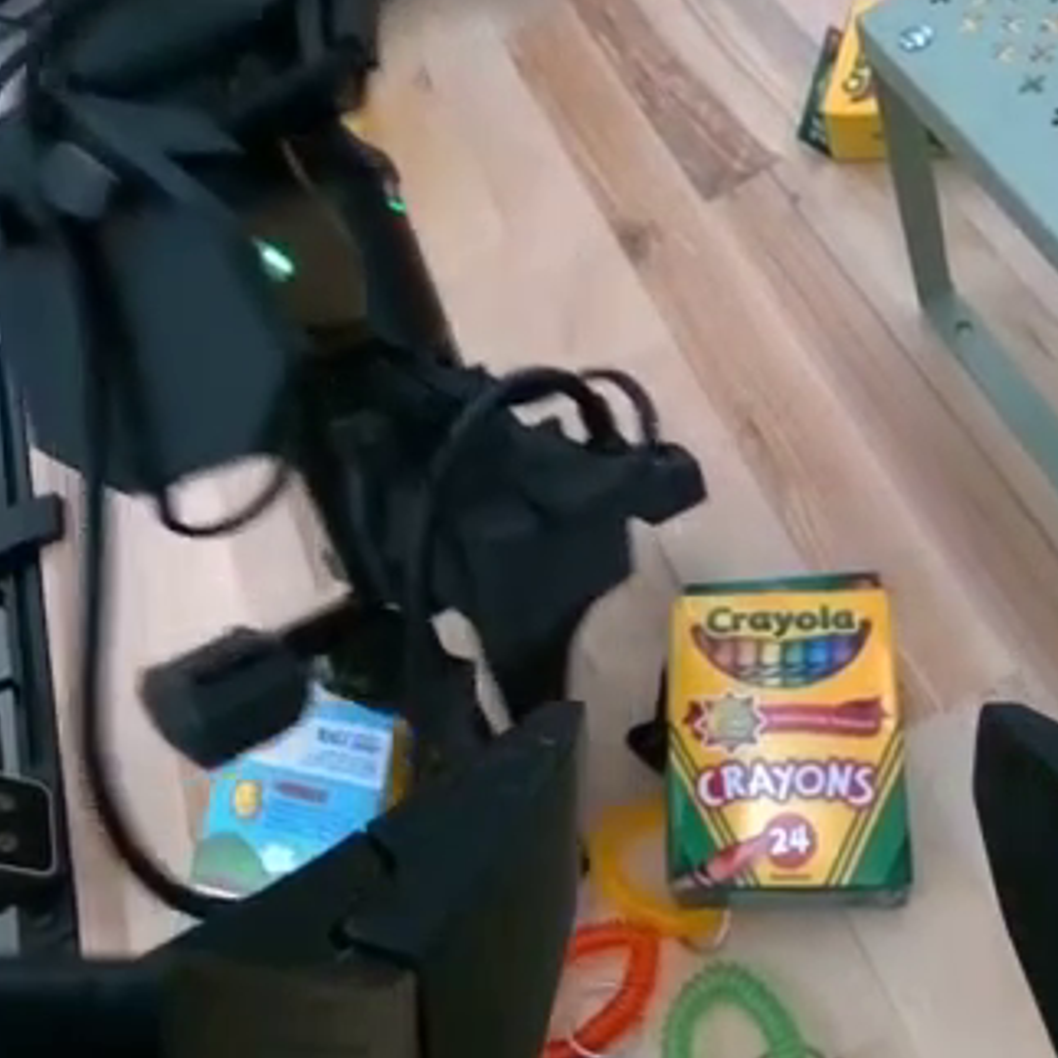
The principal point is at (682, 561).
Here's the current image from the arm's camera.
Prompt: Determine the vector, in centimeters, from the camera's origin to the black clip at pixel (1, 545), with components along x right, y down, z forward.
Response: (-33.0, -0.9, 51.2)

